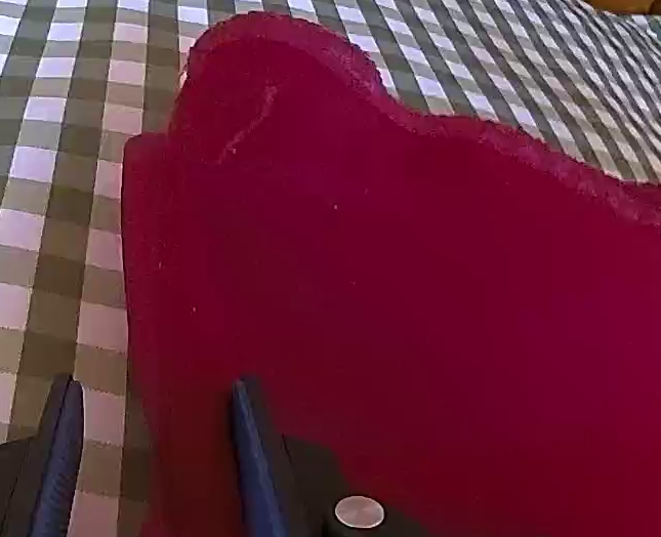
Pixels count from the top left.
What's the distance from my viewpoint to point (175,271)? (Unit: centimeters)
15 centimeters
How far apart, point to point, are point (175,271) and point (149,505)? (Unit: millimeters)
58 millimeters
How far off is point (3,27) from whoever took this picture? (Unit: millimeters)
227 millimeters
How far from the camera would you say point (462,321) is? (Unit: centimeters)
19 centimeters
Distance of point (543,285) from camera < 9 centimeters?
no
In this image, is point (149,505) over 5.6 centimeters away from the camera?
yes
